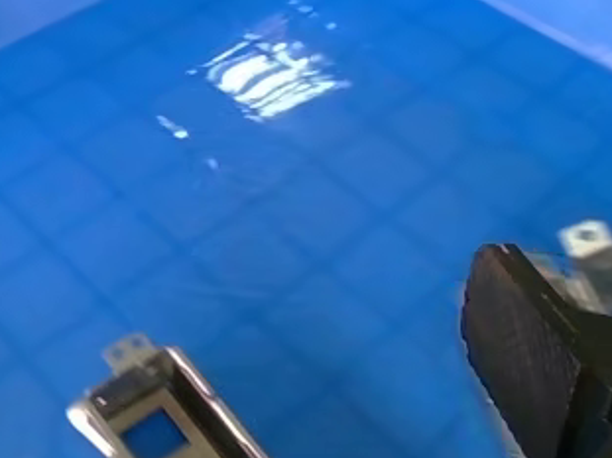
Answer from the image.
Which of the surface at 593,111 and the surface at 351,246 is the camera farther from?
the surface at 593,111
Which sits in front relative to the camera, the surface at 24,443 or the surface at 331,295?
the surface at 24,443
Tell me the distance between the surface at 351,246 and the surface at 24,443. Measure in m.
approximately 0.123 meters
Of the surface at 164,122 and the surface at 22,282, which one is farther from the camera?
the surface at 164,122
Tell me the distance from the viewpoint to the surface at 589,248. Measure in m.
approximately 0.258 meters
How long would a straight line from the surface at 589,248 to the surface at 164,122 be (m)?
approximately 0.153 meters
